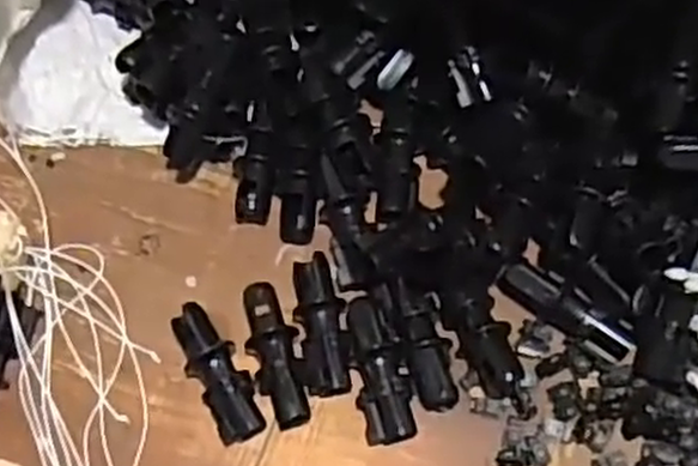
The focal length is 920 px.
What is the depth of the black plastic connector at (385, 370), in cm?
42.2
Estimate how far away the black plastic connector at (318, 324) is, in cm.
42.8
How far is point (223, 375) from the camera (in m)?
0.41
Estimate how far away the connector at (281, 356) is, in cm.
42.4
